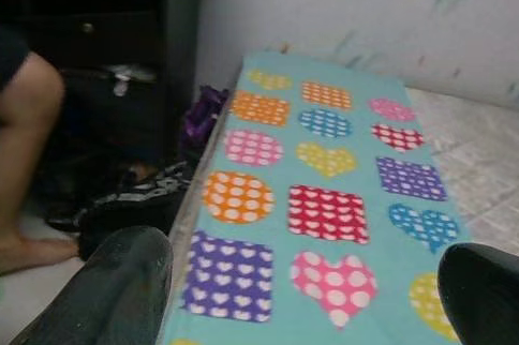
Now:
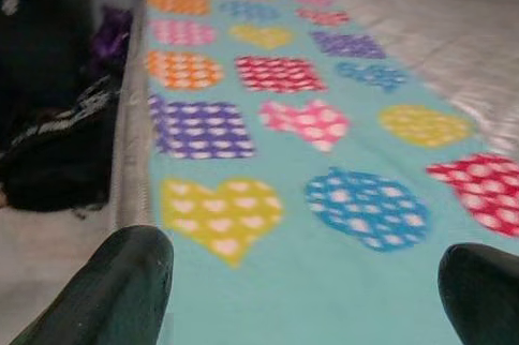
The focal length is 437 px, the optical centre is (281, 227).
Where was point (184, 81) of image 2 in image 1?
[234, 212]
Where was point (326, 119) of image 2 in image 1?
[354, 282]
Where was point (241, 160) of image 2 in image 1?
[254, 325]
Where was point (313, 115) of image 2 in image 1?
[343, 274]
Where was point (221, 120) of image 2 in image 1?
[252, 268]
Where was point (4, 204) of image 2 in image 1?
[76, 254]
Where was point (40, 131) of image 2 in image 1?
[119, 198]
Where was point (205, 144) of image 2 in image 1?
[227, 298]
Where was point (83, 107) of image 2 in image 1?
[158, 186]
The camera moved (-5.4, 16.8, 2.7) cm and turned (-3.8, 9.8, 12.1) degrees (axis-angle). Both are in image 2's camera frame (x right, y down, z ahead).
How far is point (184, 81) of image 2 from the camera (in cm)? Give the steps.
In image 1: (234, 212)
Lens distortion: small
With the camera's turn undone = (234, 212) rotated by (3.8, -9.8, -12.1) degrees = (151, 201)
Parallax in y = 201 - 81 = 120 px
Pixels from centre = 201 - 227 = -26 px
Depth = (focal length * move down - pixels from centre * move ahead) / parallax = (437 * 16.8 - (-26) * 2.7) / 120 = (7341.6 - (-70.2)) / 120 = 7411.8 / 120 = 61.8 cm
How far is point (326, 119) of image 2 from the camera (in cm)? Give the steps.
In image 1: (354, 282)
Lens distortion: small
With the camera's turn undone = (354, 282) rotated by (3.8, -9.8, -12.1) degrees = (286, 244)
Parallax in y = 244 - 119 = 125 px
Pixels from centre = 244 - 227 = 17 px
Depth = (focal length * move down - pixels from centre * move ahead) / parallax = (437 * 16.8 - 17 * 2.7) / 125 = (7341.6 - 45.9) / 125 = 7295.7 / 125 = 58.4 cm
